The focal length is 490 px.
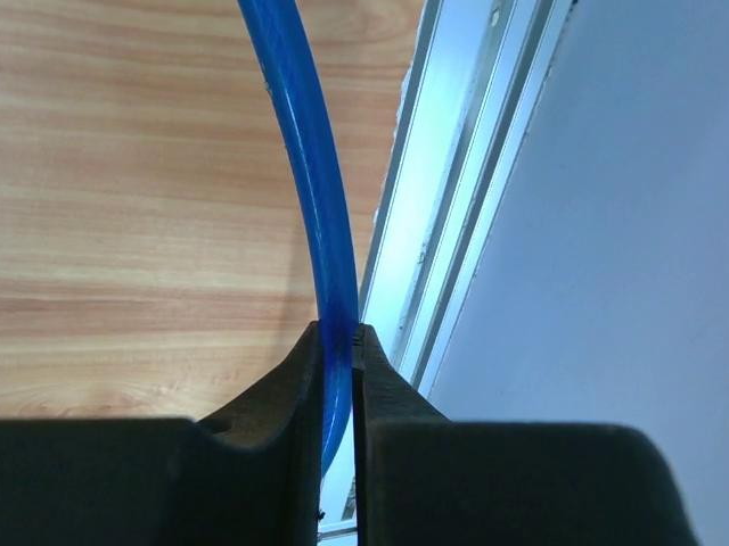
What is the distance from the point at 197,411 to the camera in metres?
0.219

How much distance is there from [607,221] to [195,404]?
7.59 inches

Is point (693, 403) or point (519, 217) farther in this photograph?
point (519, 217)

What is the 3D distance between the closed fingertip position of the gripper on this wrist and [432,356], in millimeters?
147

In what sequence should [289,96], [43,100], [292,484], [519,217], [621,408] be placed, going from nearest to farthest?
1. [292,484]
2. [289,96]
3. [43,100]
4. [621,408]
5. [519,217]

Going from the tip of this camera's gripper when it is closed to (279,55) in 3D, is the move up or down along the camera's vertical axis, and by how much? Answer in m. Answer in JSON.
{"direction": "up", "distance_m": 0.067}

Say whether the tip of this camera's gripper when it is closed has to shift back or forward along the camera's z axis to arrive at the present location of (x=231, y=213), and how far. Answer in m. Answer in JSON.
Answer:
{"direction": "forward", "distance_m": 0.024}

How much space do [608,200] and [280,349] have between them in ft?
0.497

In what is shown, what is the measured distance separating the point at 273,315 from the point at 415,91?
4.11 inches

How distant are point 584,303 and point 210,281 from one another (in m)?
0.157

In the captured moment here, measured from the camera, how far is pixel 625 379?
19.3cm

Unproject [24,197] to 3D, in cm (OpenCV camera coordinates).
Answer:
(-10.5, -2.3, 15.0)

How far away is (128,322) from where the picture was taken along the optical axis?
0.604ft

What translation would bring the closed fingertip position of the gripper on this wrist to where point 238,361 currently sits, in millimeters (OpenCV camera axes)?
(-48, 19, 61)

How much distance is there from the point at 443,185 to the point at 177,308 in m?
0.119

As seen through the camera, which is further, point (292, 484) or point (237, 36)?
point (237, 36)

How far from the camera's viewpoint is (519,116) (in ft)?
0.693

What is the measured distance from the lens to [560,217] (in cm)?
22.4

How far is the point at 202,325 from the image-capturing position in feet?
0.641

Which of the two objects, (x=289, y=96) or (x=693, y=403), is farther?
(x=693, y=403)

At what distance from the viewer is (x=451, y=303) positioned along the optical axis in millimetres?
271

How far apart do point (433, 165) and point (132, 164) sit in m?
0.112

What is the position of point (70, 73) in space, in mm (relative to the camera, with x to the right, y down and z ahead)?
(-83, -56, 136)

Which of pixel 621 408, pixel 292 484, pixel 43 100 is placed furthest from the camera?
pixel 621 408

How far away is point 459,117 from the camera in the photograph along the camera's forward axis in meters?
0.192

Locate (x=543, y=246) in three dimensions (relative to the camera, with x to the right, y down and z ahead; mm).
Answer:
(85, -13, 233)

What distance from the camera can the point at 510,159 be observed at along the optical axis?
22.7 centimetres
